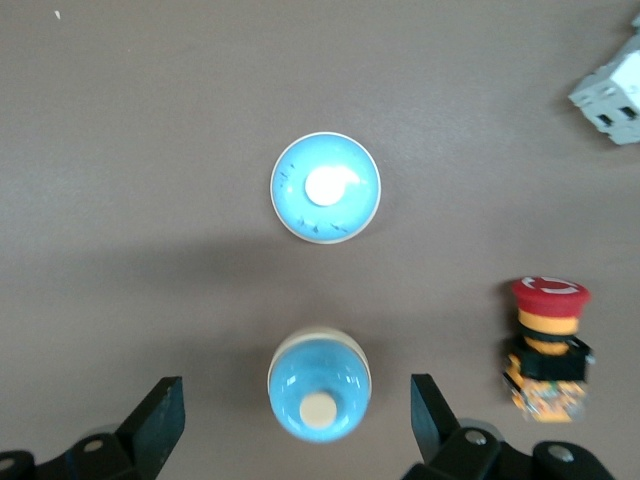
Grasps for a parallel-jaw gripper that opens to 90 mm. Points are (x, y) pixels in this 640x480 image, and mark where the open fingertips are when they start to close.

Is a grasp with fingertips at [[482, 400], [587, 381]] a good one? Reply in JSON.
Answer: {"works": true}

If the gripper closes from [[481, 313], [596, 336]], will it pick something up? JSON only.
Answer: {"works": true}

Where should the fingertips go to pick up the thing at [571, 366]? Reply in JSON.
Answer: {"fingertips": [[487, 342], [586, 341]]}

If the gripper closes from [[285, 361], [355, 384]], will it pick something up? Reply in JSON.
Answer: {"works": false, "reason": "too_narrow"}

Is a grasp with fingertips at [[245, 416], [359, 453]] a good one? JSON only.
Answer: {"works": false, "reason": "slips"}

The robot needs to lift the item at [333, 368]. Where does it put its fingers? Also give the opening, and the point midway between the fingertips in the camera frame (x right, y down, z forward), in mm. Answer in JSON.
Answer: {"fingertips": [[252, 371], [388, 380]], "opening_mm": 80, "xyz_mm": [-1, 79, 226]}

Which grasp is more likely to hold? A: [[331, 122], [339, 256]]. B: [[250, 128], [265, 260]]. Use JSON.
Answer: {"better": "A", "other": "slips"}

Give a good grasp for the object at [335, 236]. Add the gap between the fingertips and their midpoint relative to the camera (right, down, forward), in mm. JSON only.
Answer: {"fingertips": [[260, 218], [392, 163]], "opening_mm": 81, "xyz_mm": [2, -28, 220]}

